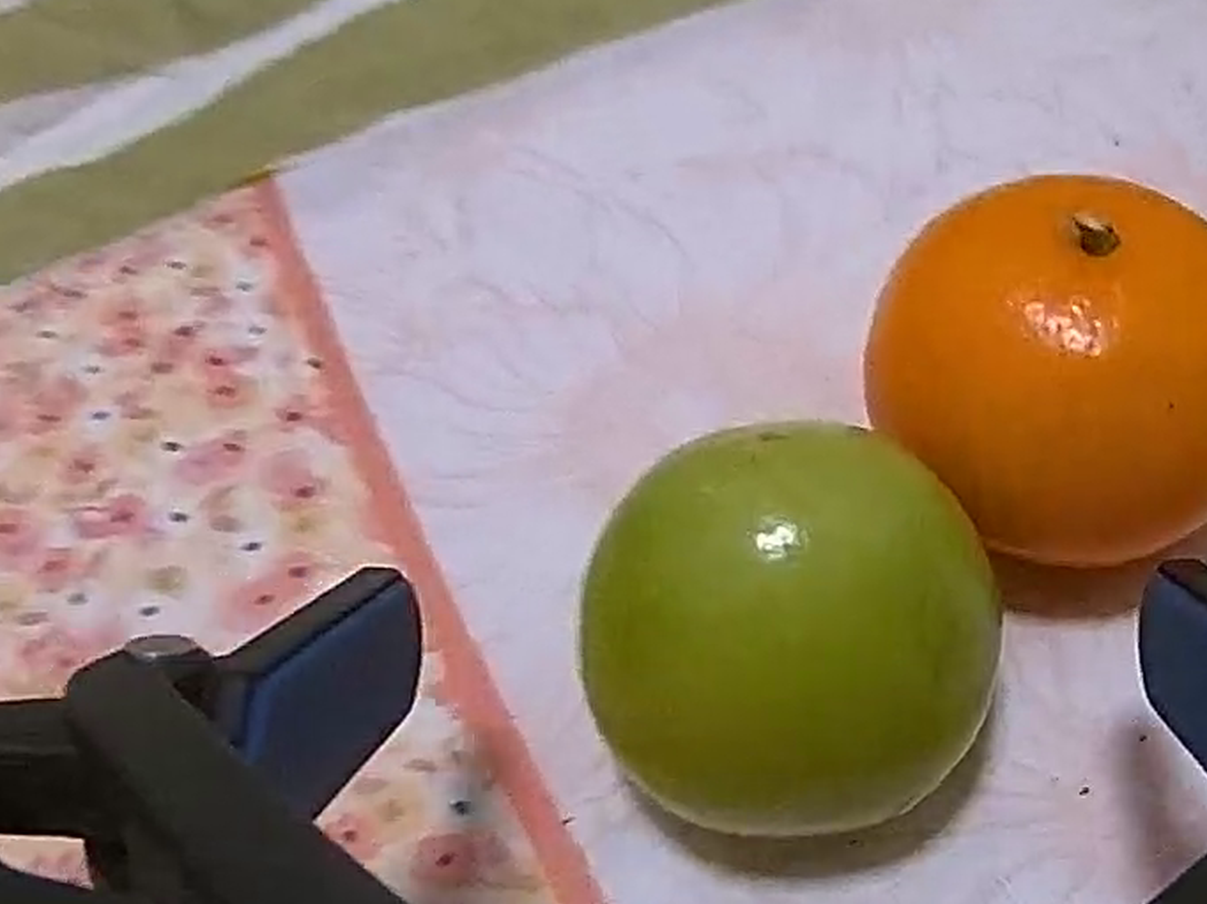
If this photo were mirrored left-to-right, would the apple at 788,618 then appear to the right of the orange at 1073,345?
[A] no
[B] yes
[B] yes
If the wrist camera were rolled a half turn about its viewing axis before the shot, which side of the apple at 788,618 would the orange at 1073,345 appear on, left or right?
[A] right
[B] left
[B] left
